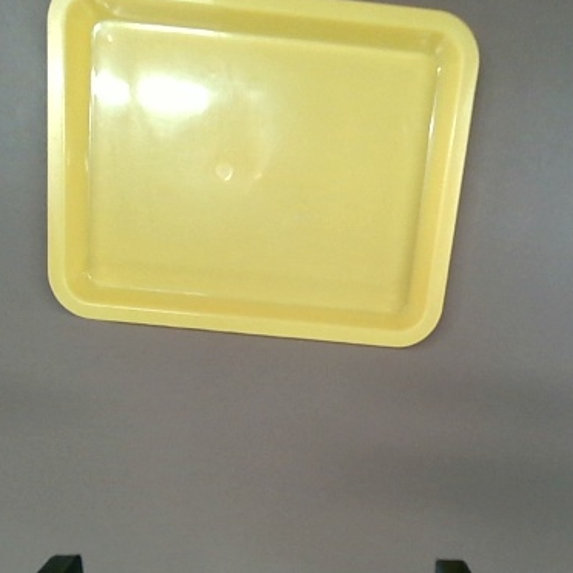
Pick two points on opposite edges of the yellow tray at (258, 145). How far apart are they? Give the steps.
Physical size ~ 33.5 cm
Edge pixels: (49, 142), (460, 180)
Size in pixels = sqrt((460 - 49)**2 + (180 - 142)**2) = 413 px
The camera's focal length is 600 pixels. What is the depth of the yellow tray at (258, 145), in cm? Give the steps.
Depth = focal length * physical size / size in pixels = 600 * 33.5 / 413 = 48.7 cm
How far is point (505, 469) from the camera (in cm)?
56.8
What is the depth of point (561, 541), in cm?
58.6
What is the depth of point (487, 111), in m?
0.494
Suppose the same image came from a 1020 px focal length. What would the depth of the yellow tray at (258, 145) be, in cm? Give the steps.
Depth = focal length * physical size / size in pixels = 1020 * 33.5 / 413 = 82.7 cm
